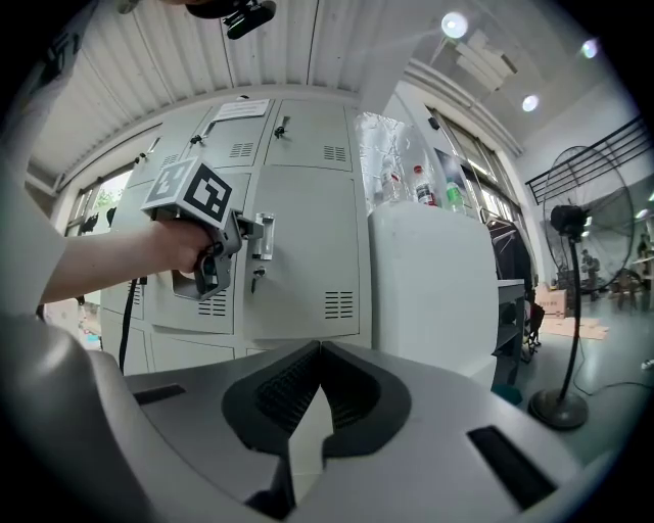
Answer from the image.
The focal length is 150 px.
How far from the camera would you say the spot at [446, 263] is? About 13.8 inches
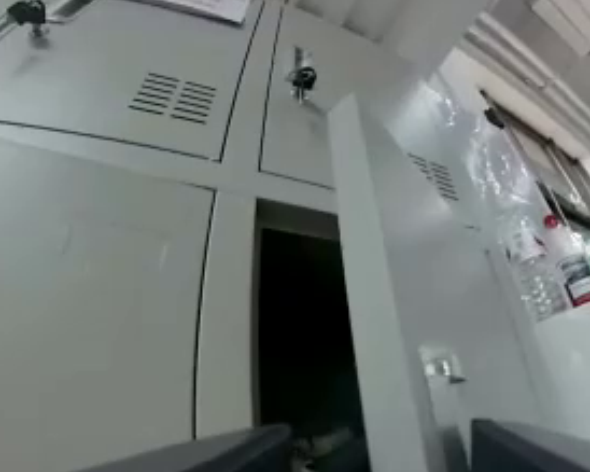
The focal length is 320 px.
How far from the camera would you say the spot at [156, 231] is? About 7.9 inches
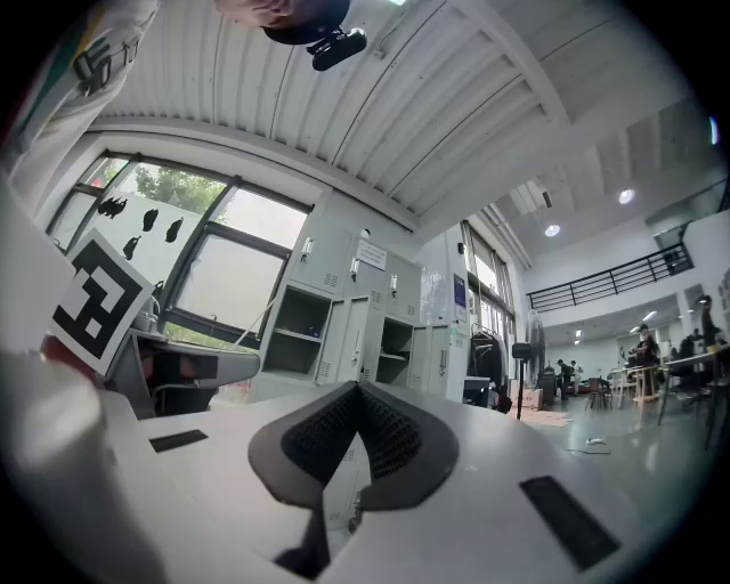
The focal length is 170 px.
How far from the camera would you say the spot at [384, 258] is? About 44.2 inches
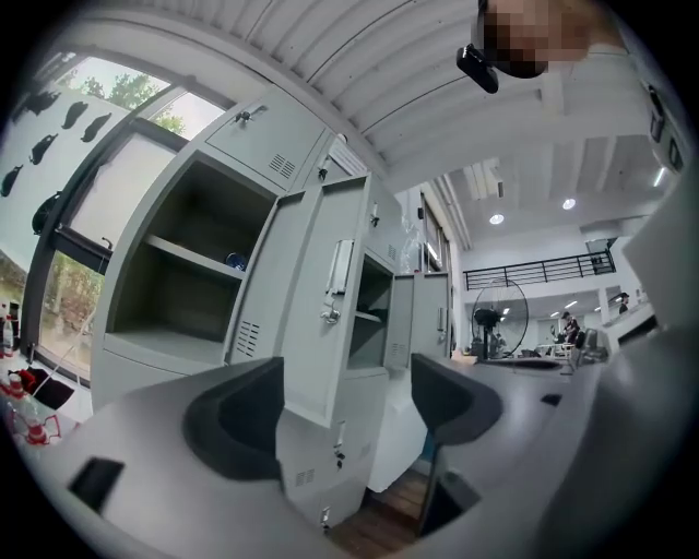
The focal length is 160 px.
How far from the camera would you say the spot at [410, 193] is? About 94.2 inches
